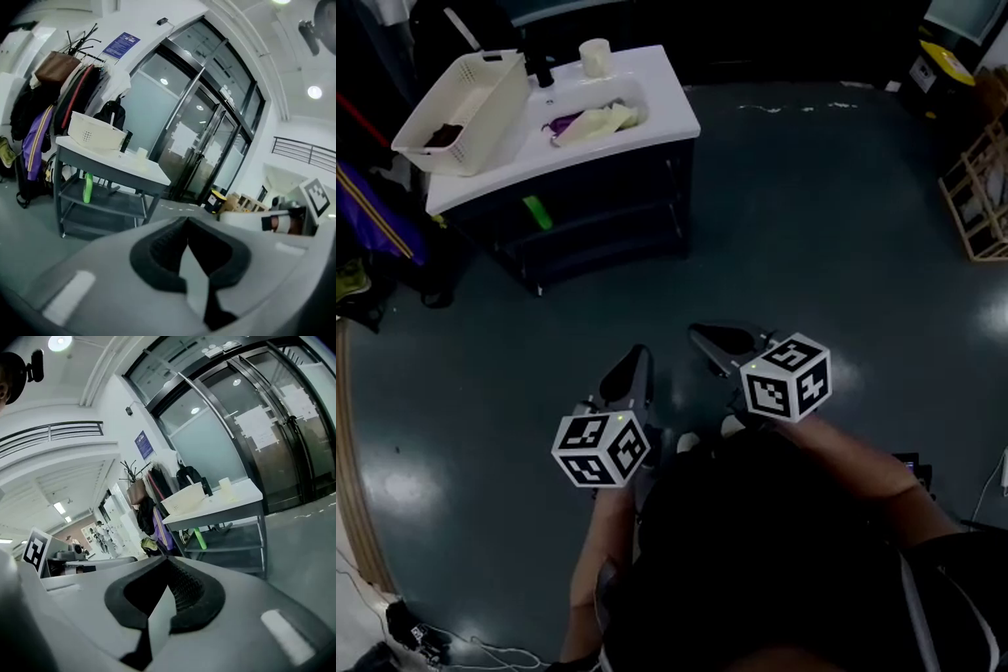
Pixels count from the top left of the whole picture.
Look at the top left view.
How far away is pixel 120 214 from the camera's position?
0.646m

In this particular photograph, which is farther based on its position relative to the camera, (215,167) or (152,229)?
(215,167)

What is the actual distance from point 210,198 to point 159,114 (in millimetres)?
2341

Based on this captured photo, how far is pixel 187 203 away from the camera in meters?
2.310

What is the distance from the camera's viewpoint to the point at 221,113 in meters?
1.857

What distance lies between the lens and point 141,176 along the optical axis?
1.891 ft

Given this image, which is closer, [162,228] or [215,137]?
[162,228]

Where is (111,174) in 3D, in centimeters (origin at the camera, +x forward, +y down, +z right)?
(52.6, 3.4, -31.1)

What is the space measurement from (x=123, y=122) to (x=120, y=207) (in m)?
0.860

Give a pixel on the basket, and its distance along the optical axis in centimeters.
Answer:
(96,134), 50.8 centimeters

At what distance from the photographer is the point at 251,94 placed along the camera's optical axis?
1.918 metres

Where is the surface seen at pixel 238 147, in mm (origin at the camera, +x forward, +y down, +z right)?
(2506, -643, 2125)

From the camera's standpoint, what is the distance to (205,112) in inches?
70.06

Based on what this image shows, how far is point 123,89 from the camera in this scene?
2.956 feet

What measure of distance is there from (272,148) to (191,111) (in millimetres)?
3815

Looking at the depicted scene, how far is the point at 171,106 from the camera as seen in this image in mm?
1587

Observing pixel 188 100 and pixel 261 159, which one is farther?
pixel 261 159

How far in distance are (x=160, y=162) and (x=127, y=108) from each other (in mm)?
1059
